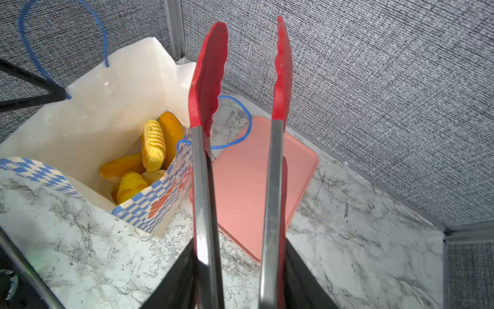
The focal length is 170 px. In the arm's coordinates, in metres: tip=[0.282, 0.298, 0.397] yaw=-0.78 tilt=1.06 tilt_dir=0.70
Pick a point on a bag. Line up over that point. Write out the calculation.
Bag: at (83, 131)
Going straight down, the gripper lands at: (213, 265)
Offset right in the image: about -0.236 m
Offset up in the image: about 0.173 m
Image right, in the arm's axes = (cos(yaw), sin(yaw)) = (cos(-0.78), sin(-0.78)) = (0.711, -0.703)
Image up, in the arm's axes = (-sin(yaw), cos(yaw)) = (0.703, 0.711)
Move = offset right * image right + offset up * image up = -0.236 * (0.711, -0.703) + 0.173 * (0.703, 0.711) = (-0.046, 0.289) m
New position = tip + move = (0.282, 0.298) + (-0.046, 0.289) = (0.236, 0.587) m
Distance to move = sqrt((-0.046)^2 + 0.289^2) = 0.293 m
Lined up to begin with (within 0.02 m)? 0.293 >= 0.02, so no
